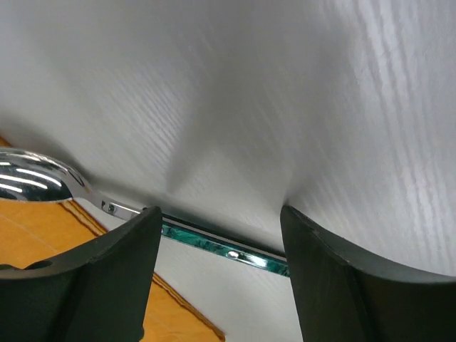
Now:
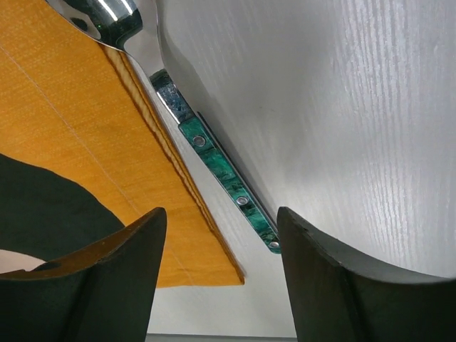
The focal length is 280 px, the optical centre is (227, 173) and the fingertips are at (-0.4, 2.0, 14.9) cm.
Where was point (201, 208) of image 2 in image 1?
[169, 291]
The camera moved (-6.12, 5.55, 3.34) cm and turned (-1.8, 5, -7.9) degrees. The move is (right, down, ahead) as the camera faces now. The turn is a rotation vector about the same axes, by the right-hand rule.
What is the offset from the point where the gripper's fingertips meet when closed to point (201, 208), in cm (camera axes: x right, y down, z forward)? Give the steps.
Match in image 1: (169, 291)
Lens distortion: small
Corrected for the turn = (169, 291) rotated by (1.8, -5, 7.9) degrees = (129, 273)
Parallax in x = 129 - 201 = -72 px
Pixels from centre = 129 - 227 = -98 px
Depth = (focal length × move right - pixels from centre × move ahead) / parallax = (280 × (-6.12) - (-98) × 3.34) / (-72) = (-1713.6 - (-327.32)) / (-72) = -1386.28 / (-72) = 19.3 cm
Right of the camera = (x - centre x) × depth / focal length = (201 - 227) × 19.3 / 280 = -1.8 cm
Down from the camera = (y - centre y) × depth / focal length = (208 - 173) × 19.3 / 280 = 2.4 cm
From the fingertips = (right, down, depth) - fingertips = (-1.8, 2.4, 19.3) - (-0.4, 2.0, 14.9) = (-1.4, 0.4, 4.4) cm
Between the fingers? no
